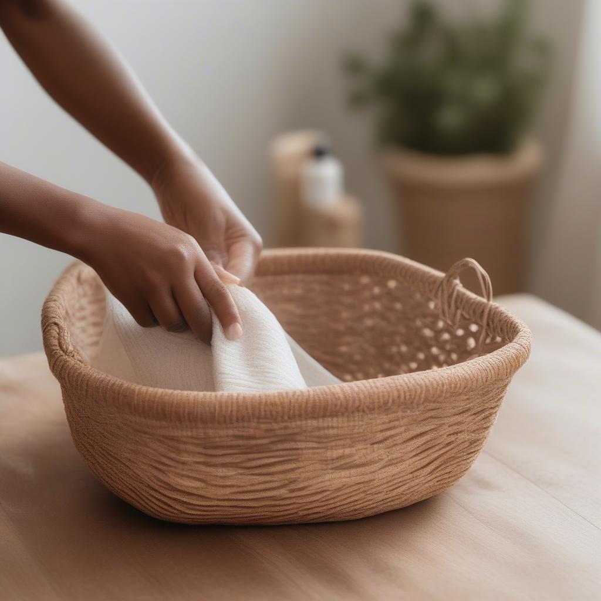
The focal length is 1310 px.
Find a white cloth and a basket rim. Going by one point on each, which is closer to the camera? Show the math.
White cloth: pixel (203, 359), depth ≈ 100.0 cm
Basket rim: pixel (294, 399), depth ≈ 88.8 cm
Compare the depths: 88.8 < 100.0
Closer: basket rim
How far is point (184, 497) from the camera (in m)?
0.935
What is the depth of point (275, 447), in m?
0.911
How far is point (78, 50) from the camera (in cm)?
117.3
